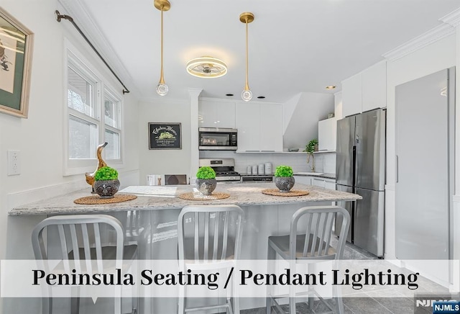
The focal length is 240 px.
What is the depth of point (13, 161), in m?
1.28
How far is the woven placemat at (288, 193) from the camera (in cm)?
175.5
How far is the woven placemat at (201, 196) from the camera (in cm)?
162.3
